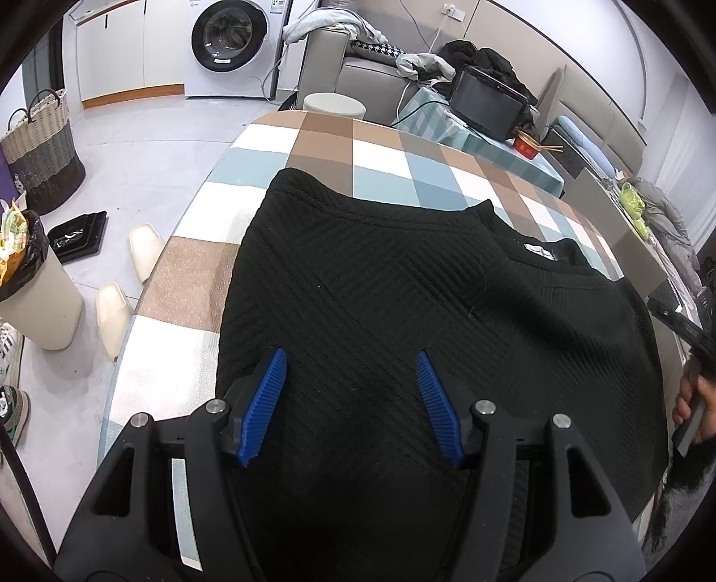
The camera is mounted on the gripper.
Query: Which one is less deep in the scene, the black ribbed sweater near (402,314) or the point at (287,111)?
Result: black ribbed sweater near (402,314)
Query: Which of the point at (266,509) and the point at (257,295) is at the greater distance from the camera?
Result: point at (257,295)
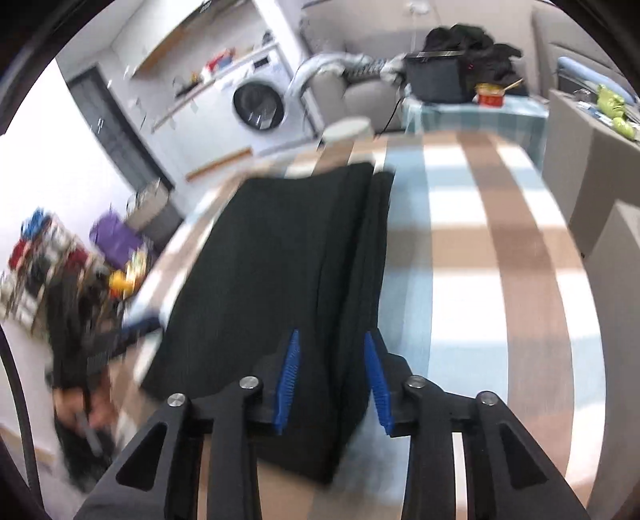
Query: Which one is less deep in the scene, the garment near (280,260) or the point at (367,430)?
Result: point at (367,430)
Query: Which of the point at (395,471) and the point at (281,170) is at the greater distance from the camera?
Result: point at (281,170)
